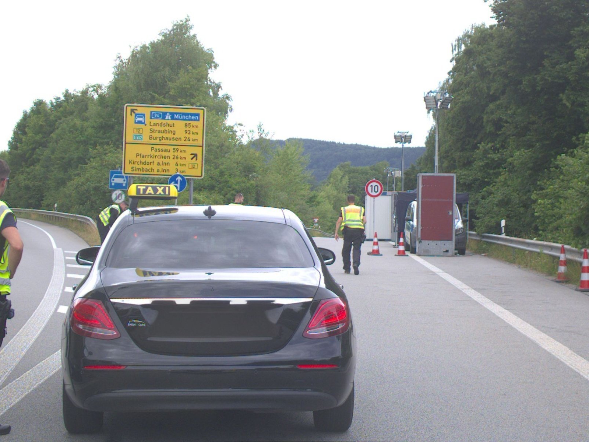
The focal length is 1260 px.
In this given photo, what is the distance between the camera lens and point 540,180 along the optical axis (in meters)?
43.5

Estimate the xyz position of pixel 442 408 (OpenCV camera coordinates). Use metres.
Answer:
(1.11, 1.40, 9.48)

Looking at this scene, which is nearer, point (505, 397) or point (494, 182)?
point (505, 397)

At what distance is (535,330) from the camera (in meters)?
15.5

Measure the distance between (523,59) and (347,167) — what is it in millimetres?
7086

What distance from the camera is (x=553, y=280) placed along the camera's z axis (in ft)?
88.0

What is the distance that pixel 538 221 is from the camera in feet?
143

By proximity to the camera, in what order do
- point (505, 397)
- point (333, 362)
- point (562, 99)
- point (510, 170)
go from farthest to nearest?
point (510, 170) > point (562, 99) > point (505, 397) > point (333, 362)

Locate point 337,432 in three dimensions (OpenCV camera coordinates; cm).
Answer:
(27, 132, 790)

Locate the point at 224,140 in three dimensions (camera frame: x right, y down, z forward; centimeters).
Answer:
(-341, -389, 6154)

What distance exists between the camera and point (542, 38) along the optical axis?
137 feet

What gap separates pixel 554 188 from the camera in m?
43.8

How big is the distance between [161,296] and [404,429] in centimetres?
236

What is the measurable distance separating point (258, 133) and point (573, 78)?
26.1m

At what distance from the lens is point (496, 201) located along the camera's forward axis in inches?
1914

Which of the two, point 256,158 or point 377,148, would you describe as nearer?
point 377,148

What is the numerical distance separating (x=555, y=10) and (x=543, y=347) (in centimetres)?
3022

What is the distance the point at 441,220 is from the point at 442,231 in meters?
0.36

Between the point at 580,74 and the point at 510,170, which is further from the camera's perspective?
the point at 510,170

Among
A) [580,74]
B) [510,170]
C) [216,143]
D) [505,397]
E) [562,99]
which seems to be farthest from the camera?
[216,143]

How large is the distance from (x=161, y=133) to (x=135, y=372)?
45035 mm

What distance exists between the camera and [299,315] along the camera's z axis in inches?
278

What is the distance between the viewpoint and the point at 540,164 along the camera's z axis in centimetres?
4426
